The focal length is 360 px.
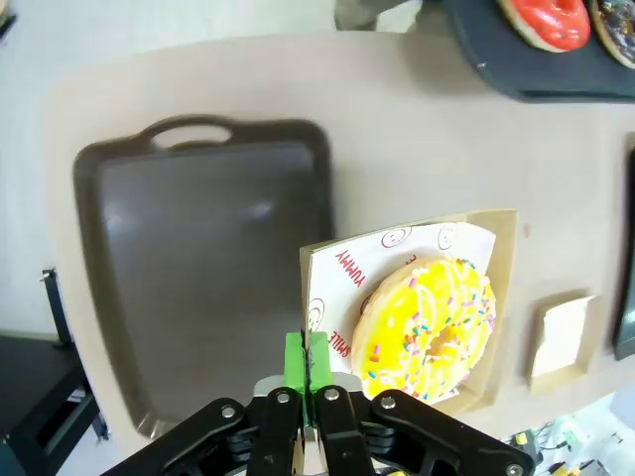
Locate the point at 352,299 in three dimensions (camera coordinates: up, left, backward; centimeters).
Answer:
(-2.6, -1.6, -16.2)

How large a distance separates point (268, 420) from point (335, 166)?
1.039ft

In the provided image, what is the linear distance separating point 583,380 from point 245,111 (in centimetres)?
68.0

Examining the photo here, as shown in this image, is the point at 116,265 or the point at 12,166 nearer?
the point at 116,265

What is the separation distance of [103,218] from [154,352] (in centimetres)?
17.5

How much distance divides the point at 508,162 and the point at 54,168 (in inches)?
21.89

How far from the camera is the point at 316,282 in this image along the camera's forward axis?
15.0 cm

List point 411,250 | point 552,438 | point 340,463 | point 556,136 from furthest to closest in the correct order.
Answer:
point 552,438
point 556,136
point 411,250
point 340,463

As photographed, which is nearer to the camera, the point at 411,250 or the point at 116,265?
the point at 411,250

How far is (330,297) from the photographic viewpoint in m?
0.16

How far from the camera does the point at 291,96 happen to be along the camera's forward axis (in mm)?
358

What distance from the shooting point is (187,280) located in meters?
0.39

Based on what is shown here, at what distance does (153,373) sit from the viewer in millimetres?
408

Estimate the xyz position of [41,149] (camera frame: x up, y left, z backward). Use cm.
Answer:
(36.7, 108.0, -107.8)

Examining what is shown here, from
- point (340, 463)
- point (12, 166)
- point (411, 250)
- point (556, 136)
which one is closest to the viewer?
point (340, 463)

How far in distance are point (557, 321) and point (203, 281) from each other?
0.49 meters

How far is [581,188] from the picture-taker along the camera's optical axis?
1.318ft

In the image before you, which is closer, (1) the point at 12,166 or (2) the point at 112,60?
(2) the point at 112,60

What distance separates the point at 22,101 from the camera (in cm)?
102.5

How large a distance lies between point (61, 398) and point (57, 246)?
92.4 cm

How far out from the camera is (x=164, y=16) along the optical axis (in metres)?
1.03

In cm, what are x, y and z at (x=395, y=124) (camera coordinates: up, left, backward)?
(12.9, -8.6, -37.1)

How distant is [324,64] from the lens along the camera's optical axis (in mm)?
354
